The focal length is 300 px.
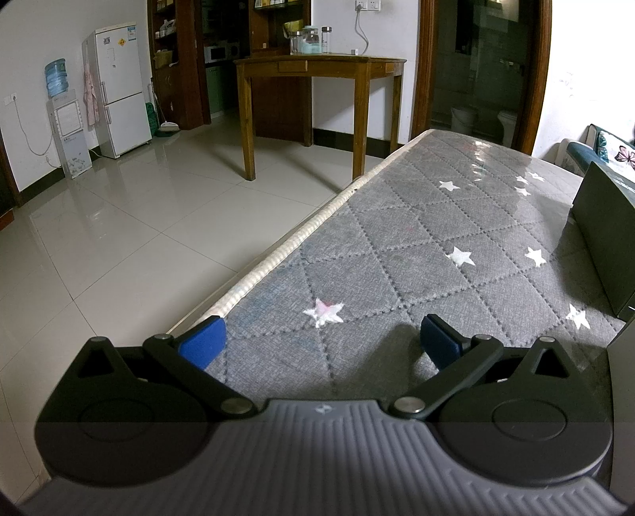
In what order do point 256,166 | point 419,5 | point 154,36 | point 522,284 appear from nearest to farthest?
point 522,284, point 419,5, point 256,166, point 154,36

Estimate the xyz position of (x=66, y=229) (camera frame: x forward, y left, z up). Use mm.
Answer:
(1443, 1707, 159)

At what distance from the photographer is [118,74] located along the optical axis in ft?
6.72

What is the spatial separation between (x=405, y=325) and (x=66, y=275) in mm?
1678

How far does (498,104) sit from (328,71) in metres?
2.91

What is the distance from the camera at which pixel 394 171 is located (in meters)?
0.33

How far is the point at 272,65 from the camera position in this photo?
51.25 inches

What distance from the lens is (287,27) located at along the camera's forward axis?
1904 mm

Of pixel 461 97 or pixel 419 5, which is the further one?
pixel 461 97

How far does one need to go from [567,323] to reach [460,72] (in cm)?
396.9

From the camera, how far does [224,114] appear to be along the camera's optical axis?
3543 millimetres

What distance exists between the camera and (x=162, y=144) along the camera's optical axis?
267.2 centimetres

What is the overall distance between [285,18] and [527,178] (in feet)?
8.57

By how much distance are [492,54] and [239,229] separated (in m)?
3.69

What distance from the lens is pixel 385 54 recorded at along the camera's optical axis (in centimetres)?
169.0

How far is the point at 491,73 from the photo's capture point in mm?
2774

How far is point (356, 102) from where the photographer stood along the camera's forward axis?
4.085 feet

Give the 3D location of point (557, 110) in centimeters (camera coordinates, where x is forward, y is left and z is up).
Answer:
(129.3, -150.7, 91.2)

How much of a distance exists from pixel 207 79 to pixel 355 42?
90.21 inches

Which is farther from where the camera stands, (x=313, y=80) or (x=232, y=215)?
(x=313, y=80)

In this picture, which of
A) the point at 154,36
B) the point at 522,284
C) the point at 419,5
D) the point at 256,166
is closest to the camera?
the point at 522,284

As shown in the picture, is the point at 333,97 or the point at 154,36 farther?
the point at 154,36

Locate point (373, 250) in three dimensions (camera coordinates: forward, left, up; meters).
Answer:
(0.220, -0.038, 0.002)
